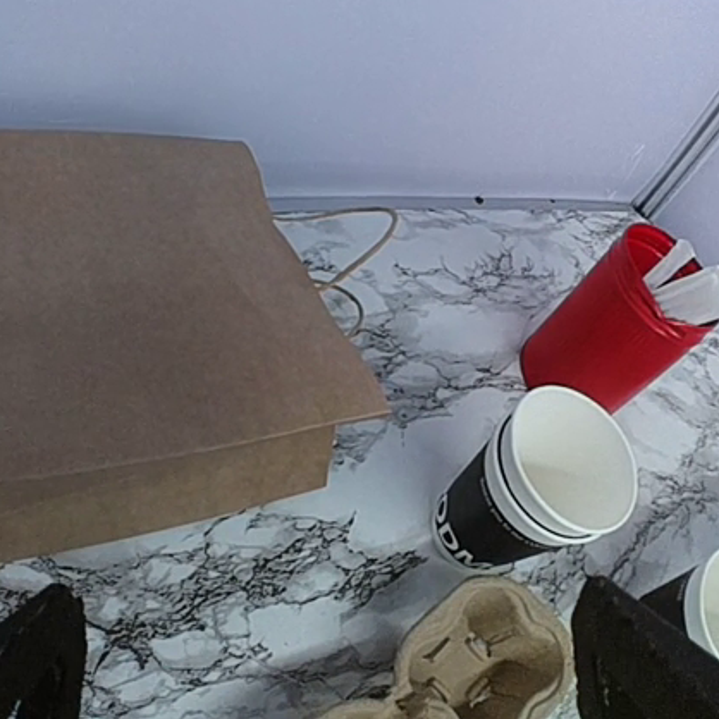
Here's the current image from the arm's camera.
A person stands in front of the camera, facing it. Which of their hands, left or right, is nearer to the brown paper bag seen at x=45, y=343?
Right.
Would turning the camera to the left make the brown paper bag seen at x=45, y=343 drift toward the edge of the frame?
No.
